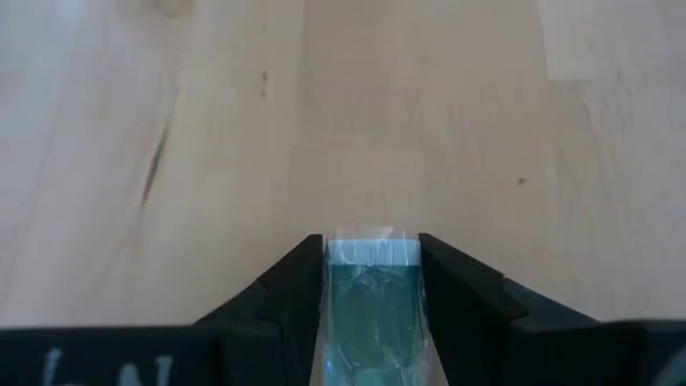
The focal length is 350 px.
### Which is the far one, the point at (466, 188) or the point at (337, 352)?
When the point at (466, 188) and the point at (337, 352) are compared by camera distance, the farther is the point at (466, 188).

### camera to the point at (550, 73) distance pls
The z-distance from the camera to the point at (550, 73) is 0.134 metres.

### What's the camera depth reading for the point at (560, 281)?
The point at (560, 281) sits 0.113 metres from the camera.

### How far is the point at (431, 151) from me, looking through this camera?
The range from the camera to the point at (431, 151) is 0.128 metres.

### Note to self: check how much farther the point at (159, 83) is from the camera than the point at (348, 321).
Subtracting the depth of the point at (348, 321) from that of the point at (159, 83) gives 0.047 metres.

